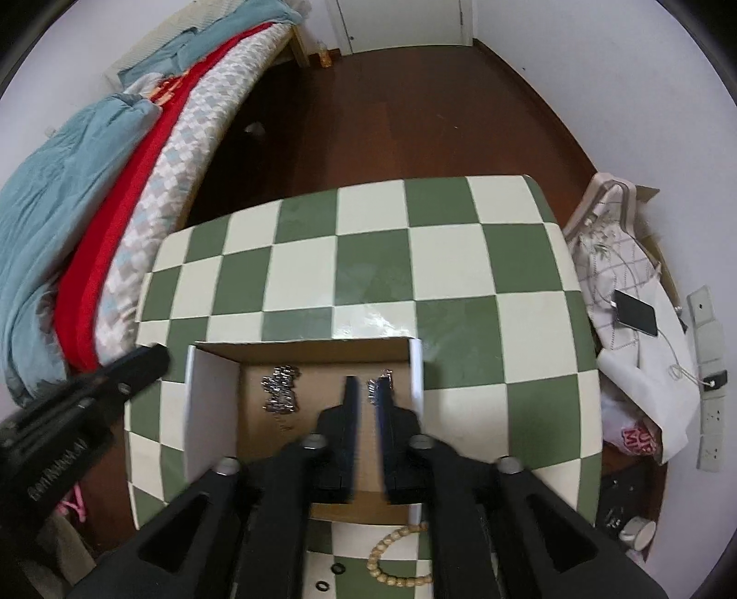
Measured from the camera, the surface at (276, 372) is 25 centimeters away.
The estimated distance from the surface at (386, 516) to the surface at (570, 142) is 127 centimeters.
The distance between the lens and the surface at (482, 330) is 23 centimeters.
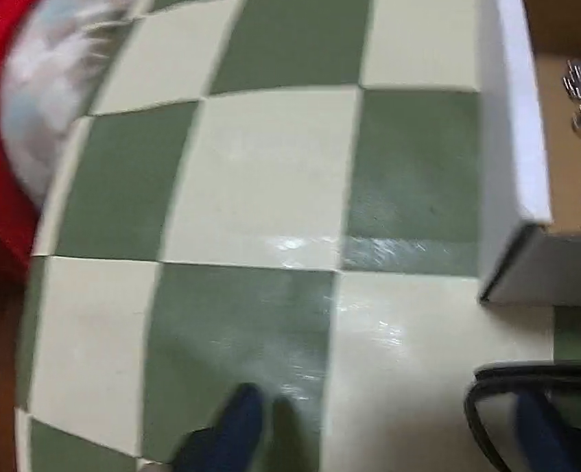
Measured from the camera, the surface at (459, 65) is 16 centimeters away.
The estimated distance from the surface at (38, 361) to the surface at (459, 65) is 23 centimeters.
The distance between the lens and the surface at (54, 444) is 16 centimeters.
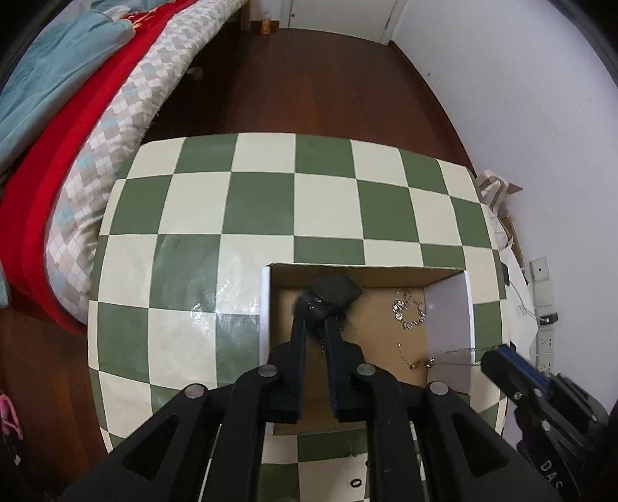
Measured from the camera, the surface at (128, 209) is 22 centimeters away.
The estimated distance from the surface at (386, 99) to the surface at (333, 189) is 116 centimeters.
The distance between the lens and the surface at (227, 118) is 80 centimeters.
